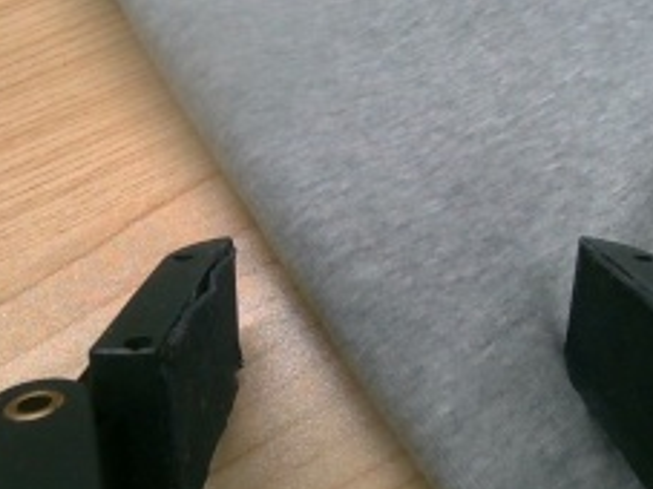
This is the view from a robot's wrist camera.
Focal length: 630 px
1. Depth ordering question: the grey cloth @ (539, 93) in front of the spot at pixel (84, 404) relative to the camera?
No.
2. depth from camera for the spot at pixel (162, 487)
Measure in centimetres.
~6.8 centimetres.
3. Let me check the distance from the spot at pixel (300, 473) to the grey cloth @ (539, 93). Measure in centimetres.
~8.2 centimetres.
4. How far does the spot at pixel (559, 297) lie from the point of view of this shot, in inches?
~3.7 inches.
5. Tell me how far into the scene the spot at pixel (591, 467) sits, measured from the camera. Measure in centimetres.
~8.2 centimetres.
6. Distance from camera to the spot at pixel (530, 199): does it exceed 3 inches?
Yes.
